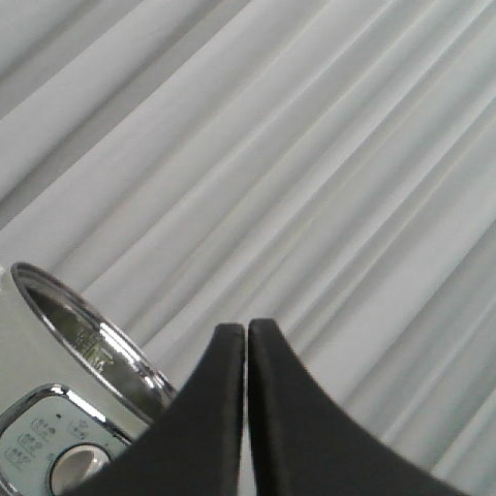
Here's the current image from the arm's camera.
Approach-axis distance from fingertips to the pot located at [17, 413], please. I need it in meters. ~0.176 m
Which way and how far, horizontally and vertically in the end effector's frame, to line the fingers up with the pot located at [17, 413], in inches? left 5.8 in, down 6.7 in
